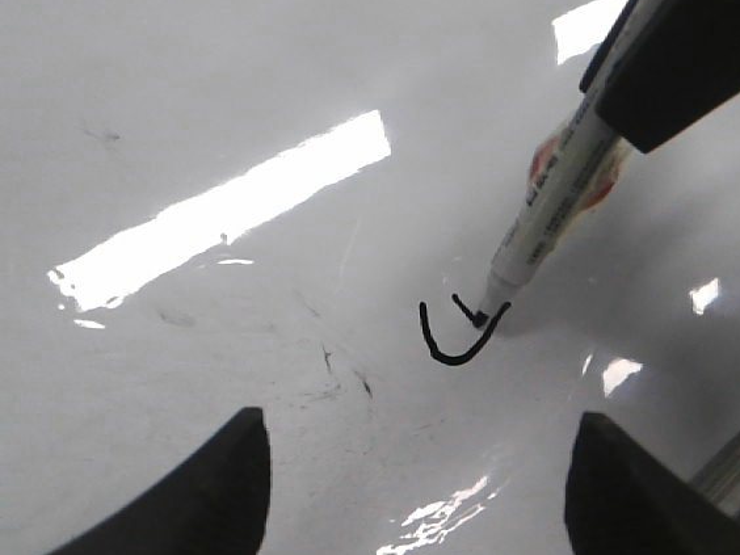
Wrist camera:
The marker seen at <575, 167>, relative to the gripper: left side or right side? Right!
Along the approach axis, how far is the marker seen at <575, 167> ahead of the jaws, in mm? 98mm.
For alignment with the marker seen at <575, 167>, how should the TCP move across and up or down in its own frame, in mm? 49mm to the right, 32mm up.
